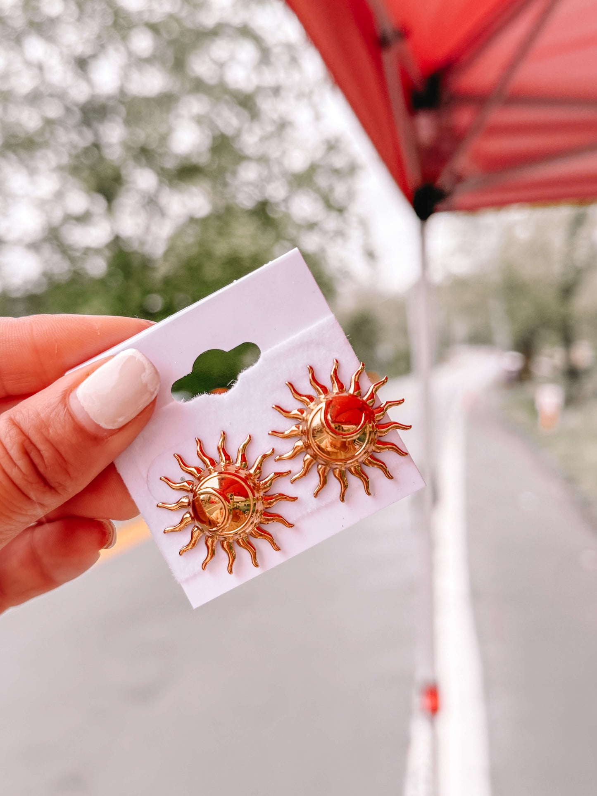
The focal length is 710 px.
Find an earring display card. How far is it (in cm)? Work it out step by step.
Location: (246, 412)
Opposite edges: (227, 590), (271, 262)
Size in pixels = √((271 - 227)² + (590 - 262)²) = 331 px
Physical size ≈ 6.3 cm
Distance from the camera = focal length · physical size / size in pixels = 710 · 6.3 / 331 = 13.5 cm
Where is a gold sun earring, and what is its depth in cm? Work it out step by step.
Location: (226, 501)
Opposite edges: (199, 439), (255, 565)
Size in pixels = √((255 - 199)² + (565 - 439)²) = 138 px
Physical size ≈ 2.6 cm
Distance from the camera = focal length · physical size / size in pixels = 710 · 2.6 / 138 = 13.4 cm
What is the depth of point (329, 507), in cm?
13.5
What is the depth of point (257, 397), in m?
0.135
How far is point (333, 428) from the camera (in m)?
0.129
